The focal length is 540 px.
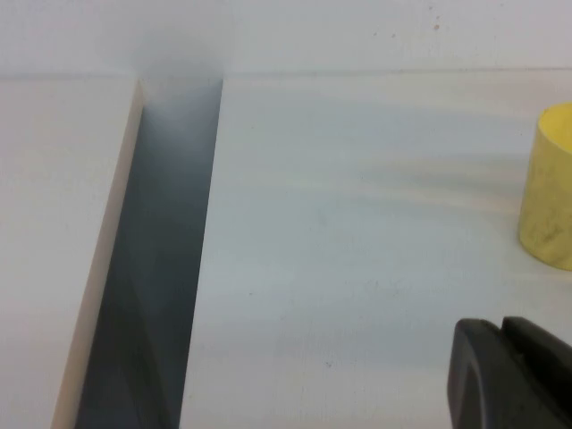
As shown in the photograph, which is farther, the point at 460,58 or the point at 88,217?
the point at 460,58

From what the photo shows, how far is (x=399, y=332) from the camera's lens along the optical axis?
0.307 m

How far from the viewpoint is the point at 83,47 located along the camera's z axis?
0.534 meters

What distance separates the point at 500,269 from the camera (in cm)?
34.6

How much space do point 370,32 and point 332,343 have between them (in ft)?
1.160

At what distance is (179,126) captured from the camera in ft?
1.945

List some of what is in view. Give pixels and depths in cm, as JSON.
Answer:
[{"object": "yellow cup", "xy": [550, 191], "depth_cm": 31.3}]

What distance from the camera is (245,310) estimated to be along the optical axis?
31.9 centimetres

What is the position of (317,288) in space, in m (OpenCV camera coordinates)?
(0.022, 0.041, 0.333)

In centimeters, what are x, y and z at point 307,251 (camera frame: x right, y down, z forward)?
(1.7, 2.0, 35.8)

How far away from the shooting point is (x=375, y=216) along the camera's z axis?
38.6 cm

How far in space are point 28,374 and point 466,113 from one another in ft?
1.353

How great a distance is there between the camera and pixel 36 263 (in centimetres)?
35.5

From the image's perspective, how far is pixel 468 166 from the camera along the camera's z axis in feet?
1.427

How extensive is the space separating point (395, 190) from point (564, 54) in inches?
11.81

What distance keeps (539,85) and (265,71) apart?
0.276 m

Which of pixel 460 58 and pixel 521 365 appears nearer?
pixel 521 365

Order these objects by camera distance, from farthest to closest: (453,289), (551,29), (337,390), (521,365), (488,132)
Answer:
1. (551,29)
2. (488,132)
3. (453,289)
4. (337,390)
5. (521,365)
